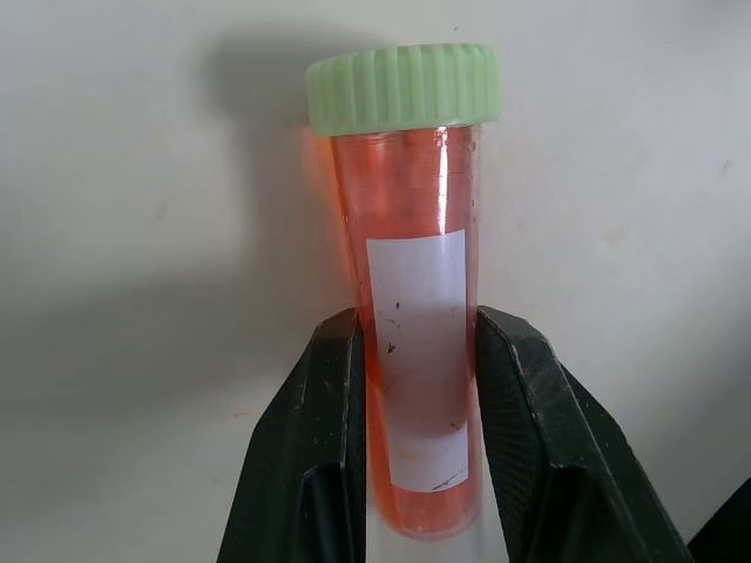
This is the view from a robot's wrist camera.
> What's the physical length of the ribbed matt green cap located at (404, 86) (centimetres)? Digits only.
3.3
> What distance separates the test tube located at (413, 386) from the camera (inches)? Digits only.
3.6
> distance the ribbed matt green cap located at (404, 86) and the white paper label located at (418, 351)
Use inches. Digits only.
1.8
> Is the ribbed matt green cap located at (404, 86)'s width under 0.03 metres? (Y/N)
Y
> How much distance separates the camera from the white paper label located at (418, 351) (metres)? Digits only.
0.087
